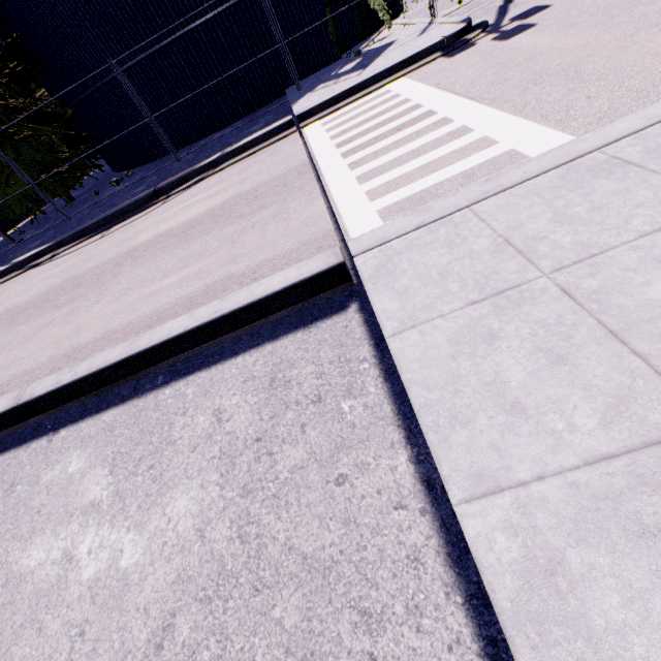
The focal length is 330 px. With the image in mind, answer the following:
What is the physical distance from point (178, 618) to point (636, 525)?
8.90 ft

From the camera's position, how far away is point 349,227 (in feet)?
14.8

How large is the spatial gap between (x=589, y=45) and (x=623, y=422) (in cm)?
696

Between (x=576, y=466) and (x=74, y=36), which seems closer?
(x=576, y=466)

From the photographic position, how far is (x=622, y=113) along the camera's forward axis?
3848 mm

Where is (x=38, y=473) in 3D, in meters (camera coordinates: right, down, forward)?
(-3.44, 1.69, 3.90)

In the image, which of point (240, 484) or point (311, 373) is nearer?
point (240, 484)

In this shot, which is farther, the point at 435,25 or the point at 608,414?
the point at 435,25

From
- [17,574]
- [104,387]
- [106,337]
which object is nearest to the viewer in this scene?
[17,574]

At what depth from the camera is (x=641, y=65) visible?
438 cm

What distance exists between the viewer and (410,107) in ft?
22.2

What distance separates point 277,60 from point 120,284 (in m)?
11.1

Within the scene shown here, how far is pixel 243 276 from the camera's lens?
4750 millimetres

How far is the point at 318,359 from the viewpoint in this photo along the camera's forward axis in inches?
133

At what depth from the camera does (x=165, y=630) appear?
7.22 feet

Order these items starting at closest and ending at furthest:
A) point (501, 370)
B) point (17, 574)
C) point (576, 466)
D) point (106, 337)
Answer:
point (576, 466) → point (501, 370) → point (17, 574) → point (106, 337)

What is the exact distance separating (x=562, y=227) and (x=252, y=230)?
14.8ft

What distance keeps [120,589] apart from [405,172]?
5.67 m

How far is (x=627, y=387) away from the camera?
175cm

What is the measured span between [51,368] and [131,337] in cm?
158

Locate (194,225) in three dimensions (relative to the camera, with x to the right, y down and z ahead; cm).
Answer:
(-291, -224, 707)

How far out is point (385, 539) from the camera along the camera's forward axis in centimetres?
211

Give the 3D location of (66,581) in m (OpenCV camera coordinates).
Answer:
(-2.21, 2.11, 2.77)
